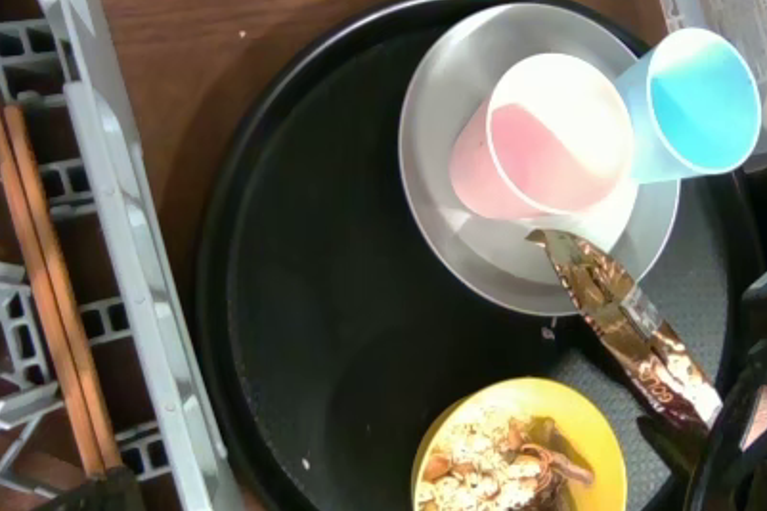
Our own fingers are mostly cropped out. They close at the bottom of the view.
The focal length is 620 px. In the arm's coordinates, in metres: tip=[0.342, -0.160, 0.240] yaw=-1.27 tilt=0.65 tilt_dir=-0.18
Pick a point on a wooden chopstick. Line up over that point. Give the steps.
Wooden chopstick: pixel (16, 161)
Where the gripper would land: (290, 388)
Gap right in the image ≈ -0.125 m
Gap up in the image ≈ 0.103 m
Image right, in the arm's axes = (cos(yaw), sin(yaw)) = (cos(-1.27), sin(-1.27)) = (0.296, -0.955)
Image up, in the arm's axes = (-sin(yaw), cos(yaw)) = (0.955, 0.296)
Move = gap right · image right + gap up · image up = -0.125 · (0.296, -0.955) + 0.103 · (0.955, 0.296) = (0.061, 0.150) m
Target = tip + move = (0.342, -0.160) + (0.061, 0.150) = (0.403, -0.010) m
Length of the move = √(0.061² + 0.150²) = 0.162 m
Lined up before the move (within 0.02 m)? 0.162 ≥ 0.02, so no
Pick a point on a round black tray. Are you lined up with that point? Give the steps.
Round black tray: pixel (347, 337)
Where the gripper would land: (290, 388)
Gap right in the image ≈ 0.029 m
Gap up in the image ≈ 0.027 m
Image right, in the arm's axes = (cos(yaw), sin(yaw)) = (cos(-1.27), sin(-1.27)) = (0.296, -0.955)
Image up, in the arm's axes = (-sin(yaw), cos(yaw)) = (0.955, 0.296)
Move = gap right · image right + gap up · image up = 0.029 · (0.296, -0.955) + 0.027 · (0.955, 0.296) = (0.034, -0.020) m
Target = tip + move = (0.342, -0.160) + (0.034, -0.020) = (0.376, -0.180) m
Length of the move = √(0.034² + (-0.020)²) = 0.039 m
Lined up (within 0.02 m)? 0.039 ≥ 0.02, so no
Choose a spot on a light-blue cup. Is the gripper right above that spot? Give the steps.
Light-blue cup: pixel (687, 88)
Where the gripper would land: (290, 388)
Gap right in the image ≈ 0.213 m
Gap up in the image ≈ 0.173 m
Image right, in the arm's axes = (cos(yaw), sin(yaw)) = (cos(-1.27), sin(-1.27)) = (0.296, -0.955)
Image up, in the arm's axes = (-sin(yaw), cos(yaw)) = (0.955, 0.296)
Move = gap right · image right + gap up · image up = 0.213 · (0.296, -0.955) + 0.173 · (0.955, 0.296) = (0.228, -0.152) m
Target = tip + move = (0.342, -0.160) + (0.228, -0.152) = (0.570, -0.312) m
Length of the move = √(0.228² + (-0.152)²) = 0.274 m
Lined up (within 0.02 m)? 0.274 ≥ 0.02, so no
